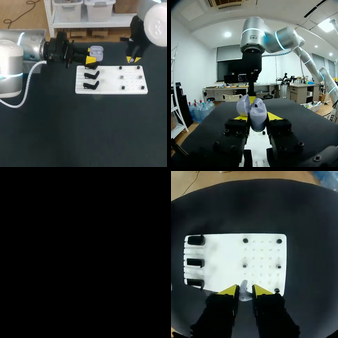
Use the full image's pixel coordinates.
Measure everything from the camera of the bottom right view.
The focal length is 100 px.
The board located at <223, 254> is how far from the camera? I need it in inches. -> about 9.2 inches
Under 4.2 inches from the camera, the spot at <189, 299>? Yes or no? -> no
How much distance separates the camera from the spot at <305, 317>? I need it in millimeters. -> about 220 millimeters
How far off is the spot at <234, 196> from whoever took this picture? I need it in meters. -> about 0.245 meters
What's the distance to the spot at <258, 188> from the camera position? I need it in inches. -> about 9.4 inches
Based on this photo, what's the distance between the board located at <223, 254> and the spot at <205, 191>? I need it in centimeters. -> about 24.4 centimeters
